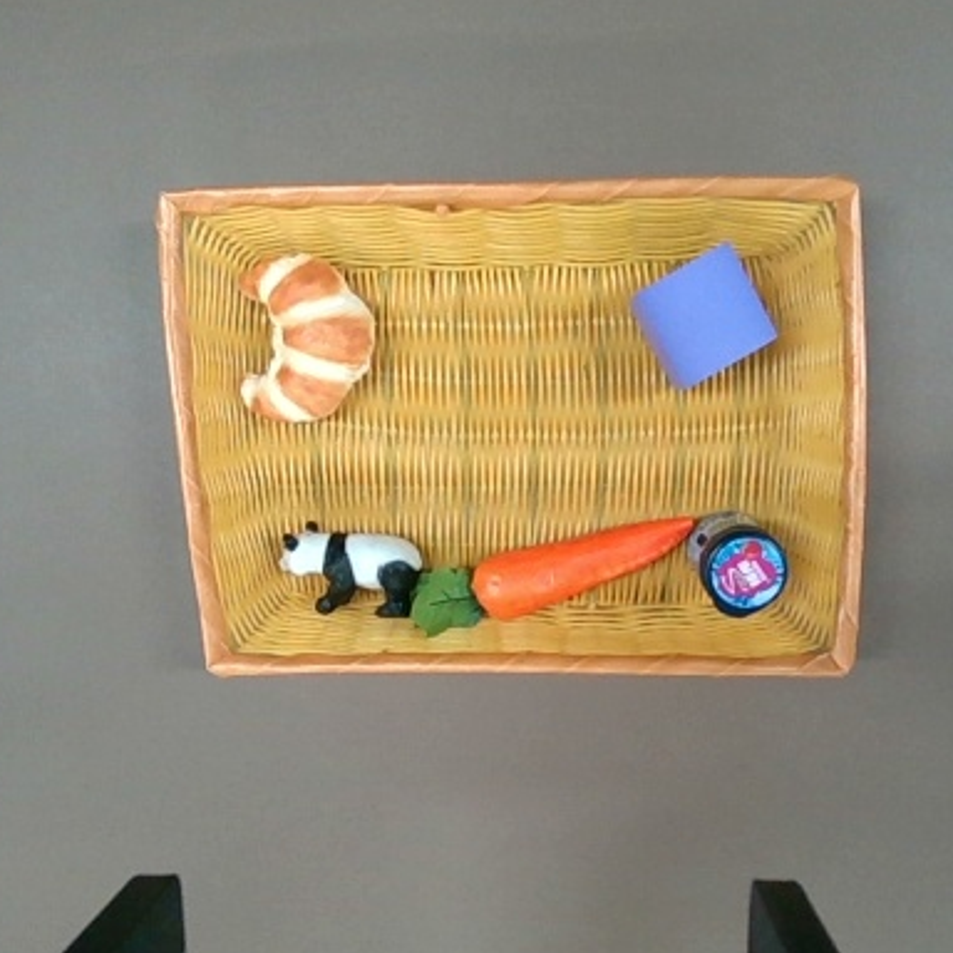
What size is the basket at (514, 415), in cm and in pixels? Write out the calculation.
True size ≈ 39.8 cm
Edge pixels: (177, 426), (864, 426)
Size in the image = 864 - 177 = 687 px
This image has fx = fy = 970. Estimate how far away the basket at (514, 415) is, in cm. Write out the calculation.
Depth = focal length · true size / size in the image = 970 · 39.8 / 687 = 56.2 cm
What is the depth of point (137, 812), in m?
0.678
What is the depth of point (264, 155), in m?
0.595
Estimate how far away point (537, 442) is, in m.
0.616
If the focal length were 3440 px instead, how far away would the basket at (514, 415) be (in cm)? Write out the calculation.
Depth = focal length · true size / size in the image = 3440 · 39.8 / 687 = 199.3 cm
